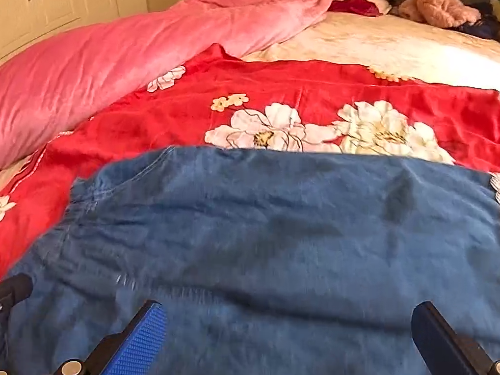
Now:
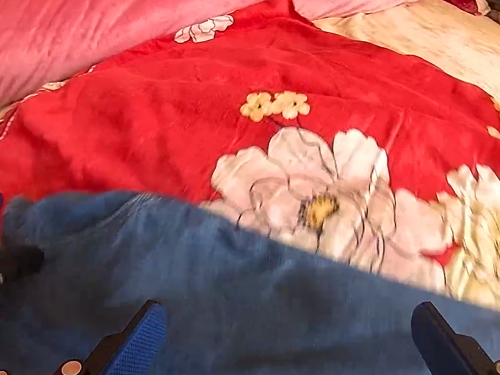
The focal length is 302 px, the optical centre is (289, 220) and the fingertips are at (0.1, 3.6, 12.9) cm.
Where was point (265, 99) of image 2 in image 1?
[223, 100]
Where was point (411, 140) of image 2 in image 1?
[309, 100]
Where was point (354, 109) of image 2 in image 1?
[273, 94]
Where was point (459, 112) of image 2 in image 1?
[345, 81]
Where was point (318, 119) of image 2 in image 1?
[254, 102]
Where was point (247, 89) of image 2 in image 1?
[211, 98]
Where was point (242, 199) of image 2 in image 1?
[223, 143]
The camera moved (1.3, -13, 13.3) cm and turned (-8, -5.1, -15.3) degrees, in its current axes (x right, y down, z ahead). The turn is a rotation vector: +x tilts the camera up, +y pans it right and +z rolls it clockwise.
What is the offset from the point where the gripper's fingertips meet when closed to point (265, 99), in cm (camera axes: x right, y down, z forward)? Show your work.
In image 1: (223, 100)
Lens distortion: too large to triangulate
Depth by eye ~ 20.7 cm
Right of the camera ~ -1.8 cm
Down from the camera ~ -8.8 cm
Offset = (right, down, depth) - fingertips = (-1.8, -8.8, 20.7) - (0.1, 3.6, 12.9) = (-1.9, -12.4, 7.8) cm
Between the fingers? no
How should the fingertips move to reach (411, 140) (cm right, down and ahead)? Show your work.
In image 1: (309, 100)
Lens distortion: too large to triangulate
Depth by eye ~ 21.1 cm
Right of the camera ~ 9.3 cm
Down from the camera ~ -6.1 cm
Offset = (right, down, depth) - fingertips = (9.3, -6.1, 21.1) - (0.1, 3.6, 12.9) = (9.2, -9.7, 8.2) cm
Between the fingers? no
